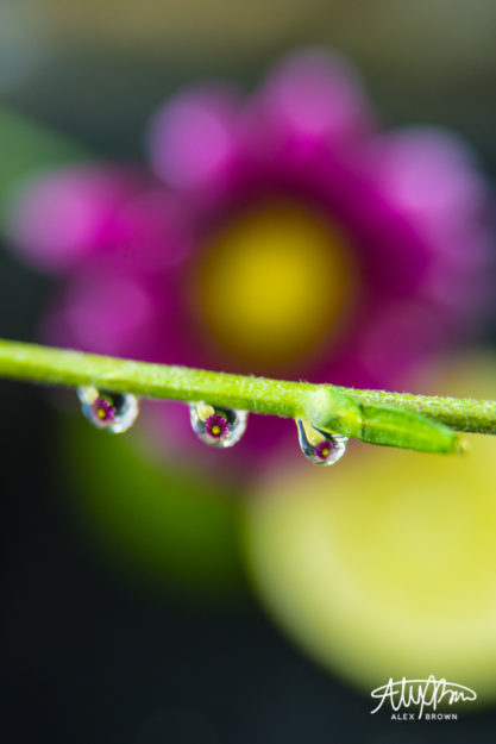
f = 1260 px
Query: How about the pink flower seen at (268, 241), does it exceed 3 inches across? Write 1 for yes and 0 for no.
Result: 0
Query: What depth would a depth sensor at the camera report for the pink flower seen at (268, 241)? (Unit: inches) Roughly is fine.
Result: 4 inches from the camera.
